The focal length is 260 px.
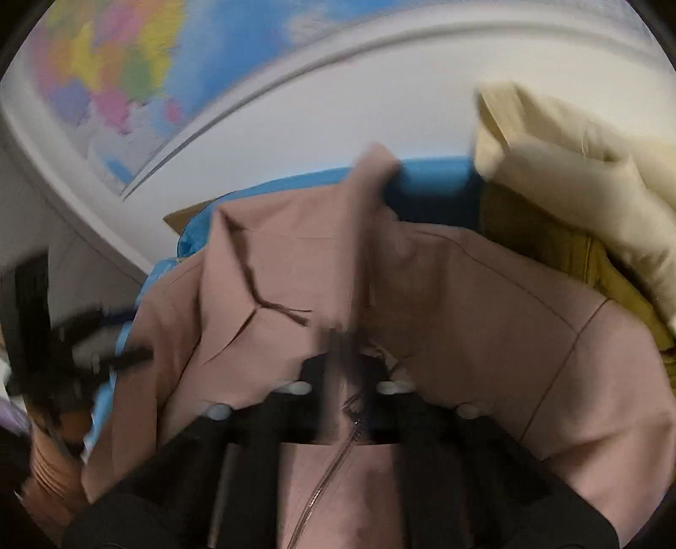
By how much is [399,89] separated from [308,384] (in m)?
0.196

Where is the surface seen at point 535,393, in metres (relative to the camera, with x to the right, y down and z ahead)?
(0.090, 0.053, 0.086)

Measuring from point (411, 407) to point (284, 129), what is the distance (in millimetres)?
258

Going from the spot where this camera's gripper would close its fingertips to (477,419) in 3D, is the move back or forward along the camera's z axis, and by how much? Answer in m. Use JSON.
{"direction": "back", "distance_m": 0.067}

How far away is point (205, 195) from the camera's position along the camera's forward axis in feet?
1.286

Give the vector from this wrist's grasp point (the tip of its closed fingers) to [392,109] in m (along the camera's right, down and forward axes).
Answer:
(0.042, -0.168, 0.043)

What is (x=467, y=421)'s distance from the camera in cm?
6.3

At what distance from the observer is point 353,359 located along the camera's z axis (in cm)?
10.0

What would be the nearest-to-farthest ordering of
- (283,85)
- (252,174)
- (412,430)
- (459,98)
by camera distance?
(412,430) < (459,98) < (283,85) < (252,174)

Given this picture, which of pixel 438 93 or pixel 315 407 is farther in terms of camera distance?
pixel 438 93

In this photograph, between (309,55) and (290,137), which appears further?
(290,137)

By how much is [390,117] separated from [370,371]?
18.7 centimetres

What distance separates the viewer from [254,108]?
0.213m

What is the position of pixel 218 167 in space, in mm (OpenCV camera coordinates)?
(-166, -153, 319)

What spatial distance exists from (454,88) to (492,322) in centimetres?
15.4

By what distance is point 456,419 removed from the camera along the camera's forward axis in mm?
66

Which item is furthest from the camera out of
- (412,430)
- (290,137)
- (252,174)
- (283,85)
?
(252,174)

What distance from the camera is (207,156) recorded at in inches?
12.05

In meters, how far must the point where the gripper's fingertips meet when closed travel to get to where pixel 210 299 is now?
0.168

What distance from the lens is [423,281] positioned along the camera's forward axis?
0.163m

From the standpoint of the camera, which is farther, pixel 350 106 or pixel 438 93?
pixel 350 106

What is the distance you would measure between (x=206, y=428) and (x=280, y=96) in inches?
9.61

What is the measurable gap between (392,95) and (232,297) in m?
0.220

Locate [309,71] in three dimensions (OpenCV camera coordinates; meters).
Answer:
(-0.022, -0.161, 0.158)

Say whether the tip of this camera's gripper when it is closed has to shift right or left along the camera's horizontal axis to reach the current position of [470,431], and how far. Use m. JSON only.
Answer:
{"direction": "right", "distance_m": 0.037}

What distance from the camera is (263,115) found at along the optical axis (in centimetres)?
21.9

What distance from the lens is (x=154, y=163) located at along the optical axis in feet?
1.177
